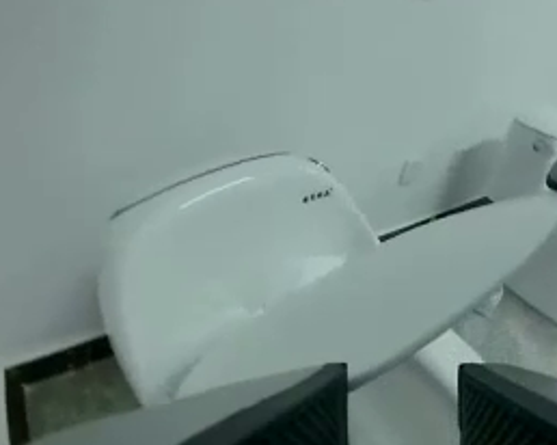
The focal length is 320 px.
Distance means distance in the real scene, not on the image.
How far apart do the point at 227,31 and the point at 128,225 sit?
0.381 meters

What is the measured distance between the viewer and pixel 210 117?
0.656 meters

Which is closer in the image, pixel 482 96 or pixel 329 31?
pixel 329 31

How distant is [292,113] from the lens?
0.717 m

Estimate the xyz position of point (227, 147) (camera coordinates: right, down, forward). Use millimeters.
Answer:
(-110, -154, 712)

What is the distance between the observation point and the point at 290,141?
76.1cm

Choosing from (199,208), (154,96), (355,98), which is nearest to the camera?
(199,208)

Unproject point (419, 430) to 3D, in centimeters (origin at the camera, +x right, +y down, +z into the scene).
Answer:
(19.4, 33.3, 42.9)

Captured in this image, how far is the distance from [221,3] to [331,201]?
39.3cm

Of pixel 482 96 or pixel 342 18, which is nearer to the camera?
pixel 342 18

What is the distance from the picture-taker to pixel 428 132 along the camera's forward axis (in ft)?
3.004

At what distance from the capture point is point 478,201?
4.347ft

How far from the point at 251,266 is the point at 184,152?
309 mm

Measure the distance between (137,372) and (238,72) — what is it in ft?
1.691

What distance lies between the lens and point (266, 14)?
1.843 feet

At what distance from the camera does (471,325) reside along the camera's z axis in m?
0.925

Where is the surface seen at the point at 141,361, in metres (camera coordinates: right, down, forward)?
(-0.164, 0.155, 0.379)

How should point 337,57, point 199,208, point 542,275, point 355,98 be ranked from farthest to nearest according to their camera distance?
point 542,275 → point 355,98 → point 337,57 → point 199,208

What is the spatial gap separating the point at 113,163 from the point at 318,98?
0.438 metres

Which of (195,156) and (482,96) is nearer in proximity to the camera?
(195,156)

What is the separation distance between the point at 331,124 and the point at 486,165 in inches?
33.61

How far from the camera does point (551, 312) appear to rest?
0.878m

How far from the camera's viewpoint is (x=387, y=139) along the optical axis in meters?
0.870
